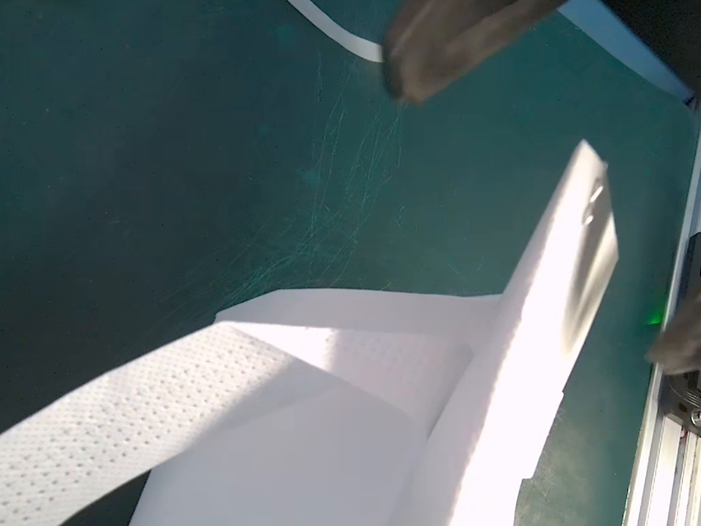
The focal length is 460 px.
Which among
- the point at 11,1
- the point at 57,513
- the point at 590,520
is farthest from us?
the point at 11,1

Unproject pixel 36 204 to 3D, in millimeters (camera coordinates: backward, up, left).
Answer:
(-311, 27, 174)

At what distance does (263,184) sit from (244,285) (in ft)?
0.23

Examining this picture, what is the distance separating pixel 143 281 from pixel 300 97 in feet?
0.56

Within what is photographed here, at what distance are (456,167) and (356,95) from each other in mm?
93

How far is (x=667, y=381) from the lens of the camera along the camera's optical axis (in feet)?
1.17

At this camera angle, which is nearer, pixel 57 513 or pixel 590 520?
pixel 57 513

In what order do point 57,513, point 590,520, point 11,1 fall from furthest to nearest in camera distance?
1. point 11,1
2. point 590,520
3. point 57,513

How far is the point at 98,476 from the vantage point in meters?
0.12

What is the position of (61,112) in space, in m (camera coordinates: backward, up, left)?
(-0.336, 0.080, 0.169)

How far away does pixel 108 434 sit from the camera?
11.6cm

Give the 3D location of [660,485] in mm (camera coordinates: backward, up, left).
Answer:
(-320, -171, -257)

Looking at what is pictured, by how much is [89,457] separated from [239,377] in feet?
0.12

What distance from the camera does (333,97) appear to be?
38.6cm

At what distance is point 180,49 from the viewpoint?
14.65 inches

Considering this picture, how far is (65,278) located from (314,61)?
225 millimetres

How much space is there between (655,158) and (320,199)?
0.36 meters

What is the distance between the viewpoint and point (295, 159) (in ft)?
1.18

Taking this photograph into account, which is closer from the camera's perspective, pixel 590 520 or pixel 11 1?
pixel 590 520

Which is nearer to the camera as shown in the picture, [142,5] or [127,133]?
[127,133]

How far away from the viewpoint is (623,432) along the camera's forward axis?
0.33 meters

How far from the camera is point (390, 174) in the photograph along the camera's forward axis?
0.37 m

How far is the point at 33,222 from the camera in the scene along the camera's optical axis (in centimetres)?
30.7
